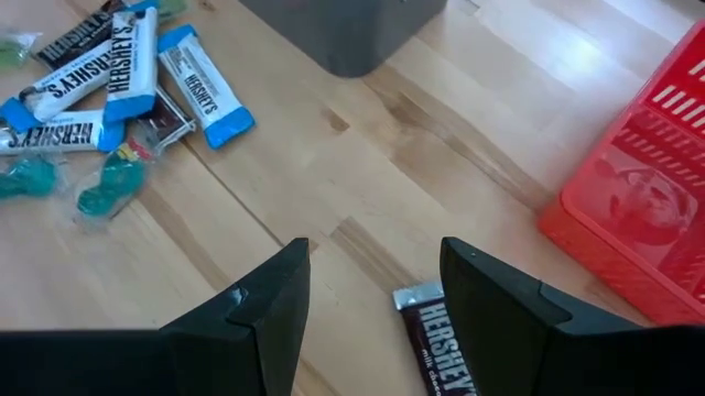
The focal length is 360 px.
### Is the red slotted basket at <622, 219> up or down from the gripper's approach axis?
down

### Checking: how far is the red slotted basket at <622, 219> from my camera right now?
21.9 centimetres

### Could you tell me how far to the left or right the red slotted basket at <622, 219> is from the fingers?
right by 15.8 centimetres

